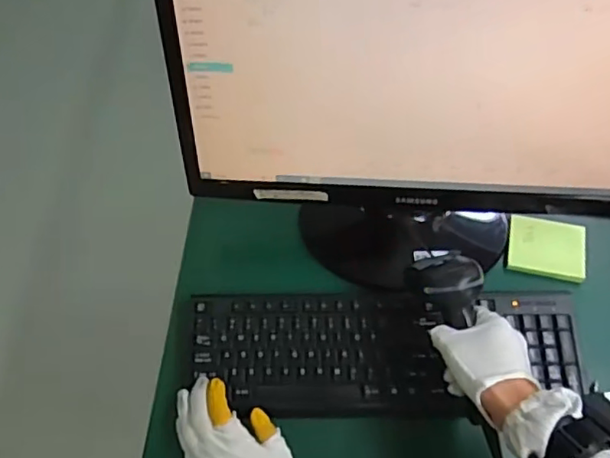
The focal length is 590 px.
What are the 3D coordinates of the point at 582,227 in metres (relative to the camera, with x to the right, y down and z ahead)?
(0.315, -0.001, 0.674)

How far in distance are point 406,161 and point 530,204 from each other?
11.96 inches

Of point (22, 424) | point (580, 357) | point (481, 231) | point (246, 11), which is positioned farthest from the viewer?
point (22, 424)

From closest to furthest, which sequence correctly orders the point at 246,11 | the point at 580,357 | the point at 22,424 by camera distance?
the point at 246,11 → the point at 580,357 → the point at 22,424

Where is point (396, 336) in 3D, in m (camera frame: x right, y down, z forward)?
(0.098, 0.114, 0.629)

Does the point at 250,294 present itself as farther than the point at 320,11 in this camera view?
Yes

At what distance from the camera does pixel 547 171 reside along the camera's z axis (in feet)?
1.890

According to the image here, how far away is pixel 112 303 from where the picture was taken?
1561 mm

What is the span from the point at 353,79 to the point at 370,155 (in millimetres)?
79

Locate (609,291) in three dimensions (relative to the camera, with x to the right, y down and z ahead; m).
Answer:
(0.333, 0.068, 0.650)

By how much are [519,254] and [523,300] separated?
0.060m

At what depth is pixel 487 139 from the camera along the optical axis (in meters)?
0.568

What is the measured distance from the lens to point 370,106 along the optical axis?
0.564 metres

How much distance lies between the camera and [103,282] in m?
1.573

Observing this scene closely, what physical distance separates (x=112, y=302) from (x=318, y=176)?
1.123 meters

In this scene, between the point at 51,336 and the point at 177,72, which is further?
the point at 51,336

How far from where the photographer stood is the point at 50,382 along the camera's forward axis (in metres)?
1.427

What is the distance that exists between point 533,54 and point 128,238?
53.47 inches

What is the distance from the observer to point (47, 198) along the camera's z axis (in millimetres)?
1669

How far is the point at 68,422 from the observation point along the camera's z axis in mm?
1408

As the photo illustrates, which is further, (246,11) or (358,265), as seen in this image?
(358,265)

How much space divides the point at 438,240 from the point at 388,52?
24.2cm

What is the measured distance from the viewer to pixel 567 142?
0.559m
